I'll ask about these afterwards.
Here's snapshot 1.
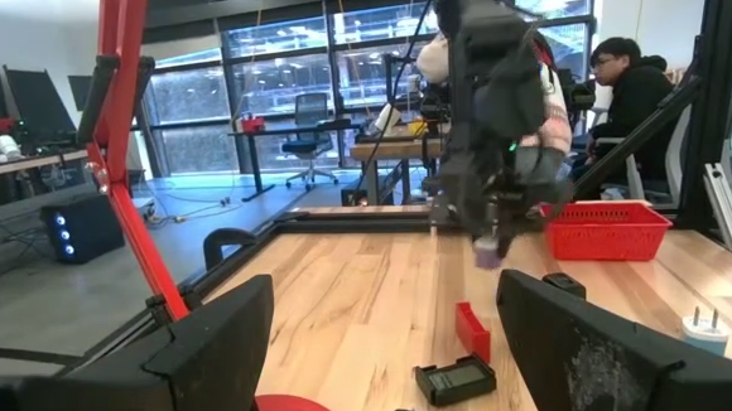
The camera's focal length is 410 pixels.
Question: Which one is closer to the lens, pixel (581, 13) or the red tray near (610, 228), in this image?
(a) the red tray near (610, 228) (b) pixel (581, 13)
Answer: a

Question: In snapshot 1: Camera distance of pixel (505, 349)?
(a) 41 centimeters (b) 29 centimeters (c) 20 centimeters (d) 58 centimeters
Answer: a

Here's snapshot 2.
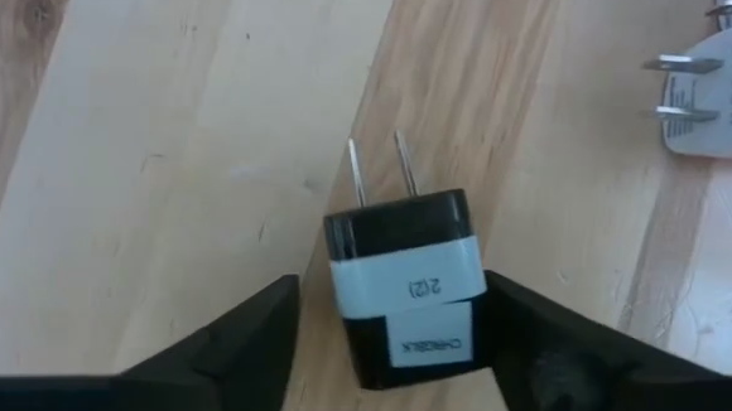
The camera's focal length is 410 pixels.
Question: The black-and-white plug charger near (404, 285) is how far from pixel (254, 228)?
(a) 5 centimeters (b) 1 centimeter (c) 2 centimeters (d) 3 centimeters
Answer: a

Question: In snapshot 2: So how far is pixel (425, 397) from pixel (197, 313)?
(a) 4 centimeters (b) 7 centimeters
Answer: b

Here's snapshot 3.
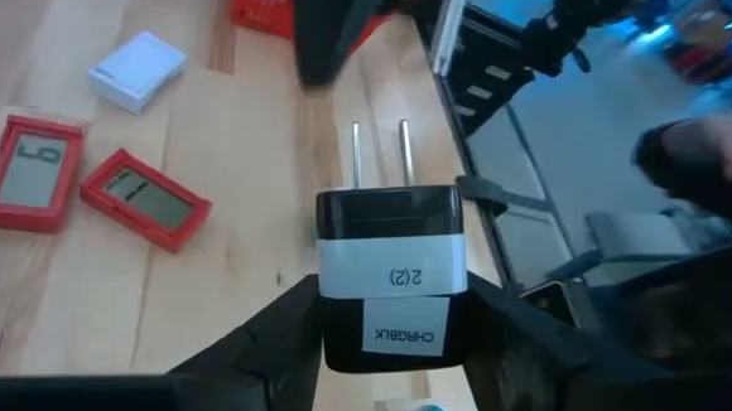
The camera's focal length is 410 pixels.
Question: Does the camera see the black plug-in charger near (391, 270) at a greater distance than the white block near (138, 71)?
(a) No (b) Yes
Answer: a

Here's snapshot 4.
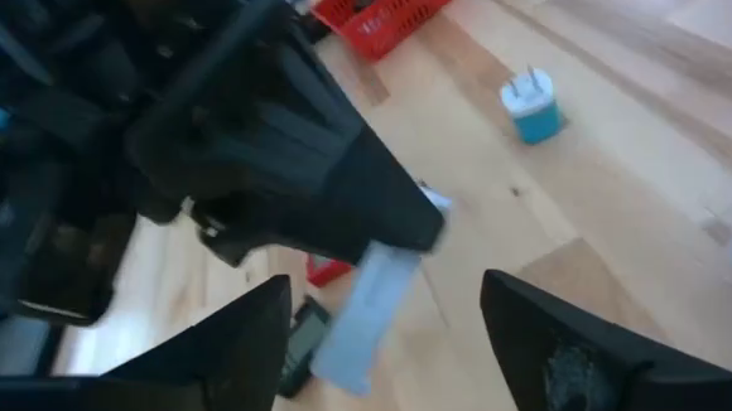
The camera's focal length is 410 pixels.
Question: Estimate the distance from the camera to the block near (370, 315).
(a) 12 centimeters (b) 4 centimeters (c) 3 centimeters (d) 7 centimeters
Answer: a

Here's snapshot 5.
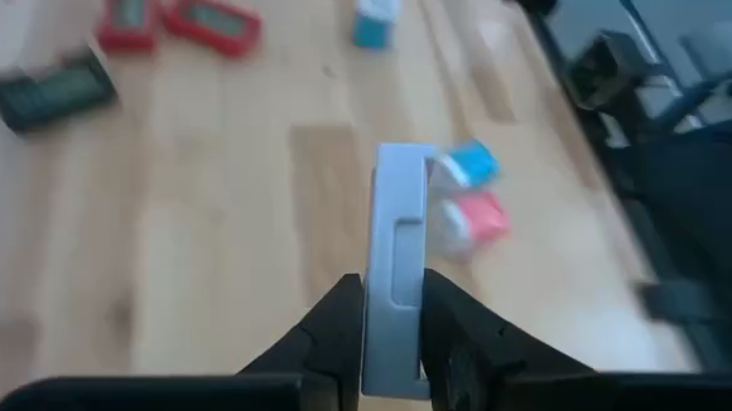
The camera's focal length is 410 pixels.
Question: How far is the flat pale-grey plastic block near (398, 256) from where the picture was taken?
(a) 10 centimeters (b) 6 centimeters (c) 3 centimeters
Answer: a

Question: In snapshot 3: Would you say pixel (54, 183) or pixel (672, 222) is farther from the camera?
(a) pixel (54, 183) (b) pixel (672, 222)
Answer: b

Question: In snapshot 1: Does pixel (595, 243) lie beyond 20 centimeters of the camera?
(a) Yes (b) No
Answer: a

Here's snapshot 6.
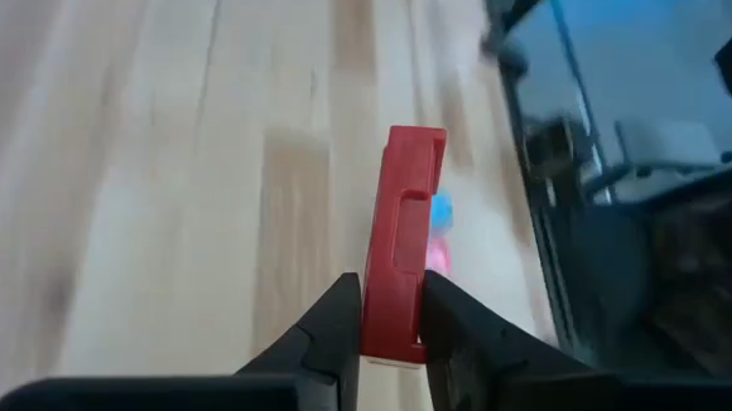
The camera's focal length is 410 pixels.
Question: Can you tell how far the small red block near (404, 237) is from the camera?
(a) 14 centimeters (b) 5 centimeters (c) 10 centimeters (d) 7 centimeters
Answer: c

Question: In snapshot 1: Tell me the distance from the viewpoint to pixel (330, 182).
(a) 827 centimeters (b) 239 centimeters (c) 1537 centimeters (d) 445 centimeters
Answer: d

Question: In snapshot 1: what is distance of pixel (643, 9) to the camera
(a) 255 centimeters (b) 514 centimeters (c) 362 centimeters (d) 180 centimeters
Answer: c

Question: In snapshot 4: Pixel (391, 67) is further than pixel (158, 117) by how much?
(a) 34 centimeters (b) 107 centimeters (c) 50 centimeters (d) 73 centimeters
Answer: a

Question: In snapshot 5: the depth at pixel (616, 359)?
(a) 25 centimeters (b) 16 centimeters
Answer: a

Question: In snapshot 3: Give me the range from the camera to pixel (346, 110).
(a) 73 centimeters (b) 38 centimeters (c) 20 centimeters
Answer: b

